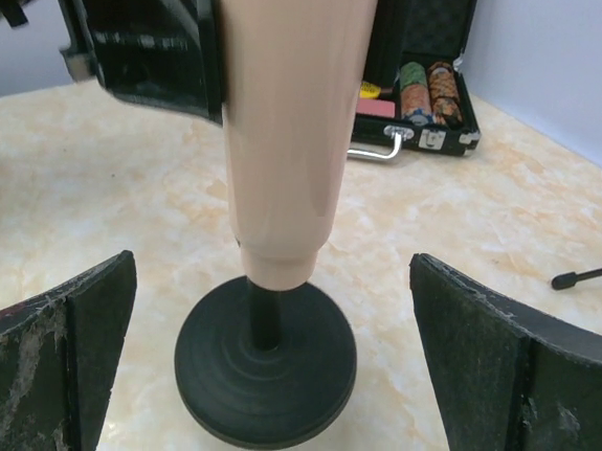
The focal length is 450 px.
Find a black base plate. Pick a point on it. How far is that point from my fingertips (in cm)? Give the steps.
Where the fingertips would meet: pixel (273, 265), depth: about 14.9 cm
Black base plate: pixel (264, 398), depth: about 24.8 cm
Forward = object depth - fingertip depth = 24.8 - 14.9 = 9.9 cm
Right of the fingertips: about -0.7 cm
Down from the fingertips: about 8.7 cm
Total distance = sqrt(forward^2 + right^2 + down^2) = sqrt(9.9^2 + (-0.7)^2 + 8.7^2) = 13.2 cm
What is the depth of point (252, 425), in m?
0.240
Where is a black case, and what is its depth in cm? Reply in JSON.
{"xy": [446, 37], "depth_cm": 71.0}
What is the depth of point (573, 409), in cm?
6.7
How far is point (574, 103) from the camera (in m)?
0.626
